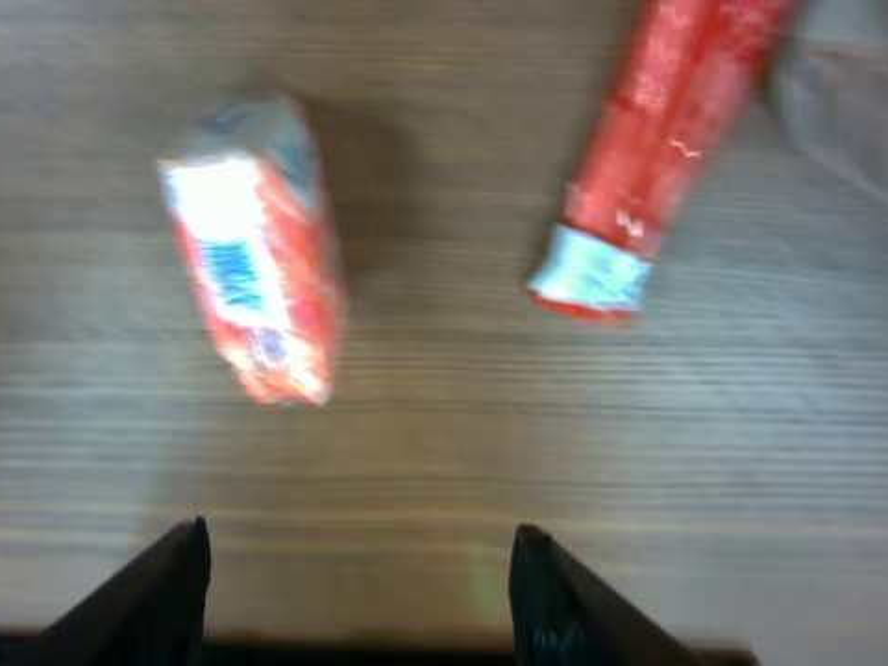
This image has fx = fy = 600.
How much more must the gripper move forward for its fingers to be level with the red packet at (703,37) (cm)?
Roughly 9.4 centimeters ahead of the tips.
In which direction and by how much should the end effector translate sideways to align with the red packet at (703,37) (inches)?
I'd say 3.4 inches right.
